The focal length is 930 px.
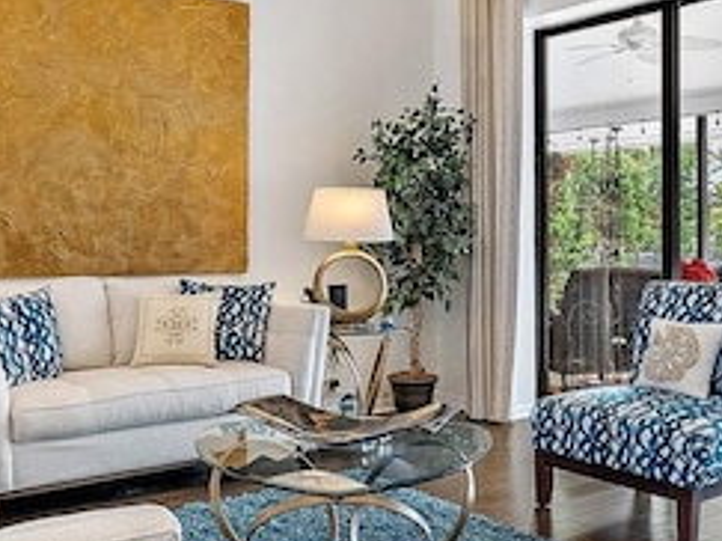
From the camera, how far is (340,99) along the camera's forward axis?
5458 mm

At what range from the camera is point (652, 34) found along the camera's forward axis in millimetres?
4900

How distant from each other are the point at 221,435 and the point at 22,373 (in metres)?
1.35

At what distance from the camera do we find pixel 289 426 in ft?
9.38

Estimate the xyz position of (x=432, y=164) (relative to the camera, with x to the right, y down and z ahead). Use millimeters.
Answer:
(414, -620, 5333)

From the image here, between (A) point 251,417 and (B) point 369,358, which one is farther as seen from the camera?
(B) point 369,358

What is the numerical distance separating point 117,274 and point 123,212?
0.32 metres

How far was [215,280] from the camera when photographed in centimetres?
500

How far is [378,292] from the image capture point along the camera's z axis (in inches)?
218

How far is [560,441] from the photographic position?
3491mm

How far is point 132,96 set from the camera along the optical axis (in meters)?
4.69

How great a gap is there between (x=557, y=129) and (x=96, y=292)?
2789 millimetres

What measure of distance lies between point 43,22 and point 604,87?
3010mm

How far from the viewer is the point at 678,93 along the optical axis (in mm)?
4770

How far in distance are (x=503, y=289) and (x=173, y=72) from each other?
2.18 m

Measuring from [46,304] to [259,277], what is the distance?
134 centimetres

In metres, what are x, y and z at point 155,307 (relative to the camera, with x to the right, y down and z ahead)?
(-0.96, 0.17, 4.38)

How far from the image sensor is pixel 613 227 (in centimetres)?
514

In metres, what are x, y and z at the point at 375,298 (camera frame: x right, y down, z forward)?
(0.09, 0.16, 5.58)
